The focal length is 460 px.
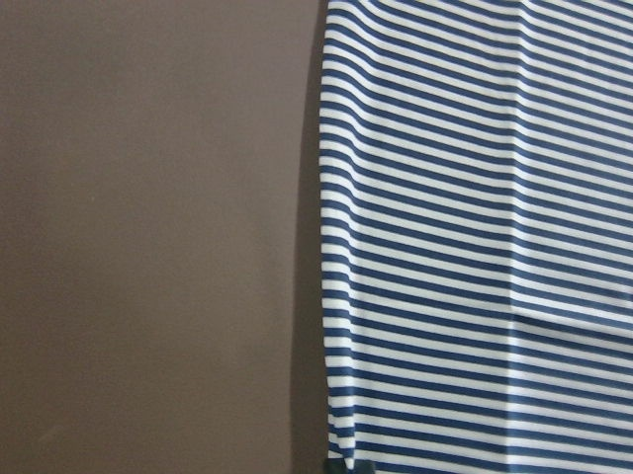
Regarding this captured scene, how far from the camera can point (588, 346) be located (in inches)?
7.85

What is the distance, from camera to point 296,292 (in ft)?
0.562

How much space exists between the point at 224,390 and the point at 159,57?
0.409 ft

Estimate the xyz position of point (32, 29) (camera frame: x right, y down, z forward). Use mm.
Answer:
(-103, -76, 165)

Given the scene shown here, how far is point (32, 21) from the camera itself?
165 millimetres

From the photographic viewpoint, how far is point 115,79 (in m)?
0.168

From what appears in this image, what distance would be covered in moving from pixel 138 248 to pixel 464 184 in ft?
0.436

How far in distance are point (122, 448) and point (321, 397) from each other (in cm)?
7.0

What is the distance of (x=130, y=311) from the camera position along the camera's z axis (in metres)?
0.161

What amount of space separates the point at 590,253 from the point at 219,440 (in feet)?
0.578

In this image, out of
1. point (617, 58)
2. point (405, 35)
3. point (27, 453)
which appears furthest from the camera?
point (617, 58)

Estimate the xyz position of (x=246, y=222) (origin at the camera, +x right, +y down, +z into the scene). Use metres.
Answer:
(-0.026, -0.006, 0.171)

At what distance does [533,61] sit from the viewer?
214mm

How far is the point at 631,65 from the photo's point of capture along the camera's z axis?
0.225m

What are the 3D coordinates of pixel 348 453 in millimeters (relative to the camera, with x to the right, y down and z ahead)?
(11, 77, 166)

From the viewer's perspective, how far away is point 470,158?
0.199 m

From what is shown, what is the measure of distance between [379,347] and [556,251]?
9.2cm

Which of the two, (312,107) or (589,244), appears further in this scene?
(589,244)

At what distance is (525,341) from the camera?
193 mm

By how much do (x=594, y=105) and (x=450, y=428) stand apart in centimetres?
16.4

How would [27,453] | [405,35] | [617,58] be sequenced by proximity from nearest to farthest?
[27,453], [405,35], [617,58]

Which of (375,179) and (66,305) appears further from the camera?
(375,179)

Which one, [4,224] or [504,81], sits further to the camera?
[504,81]
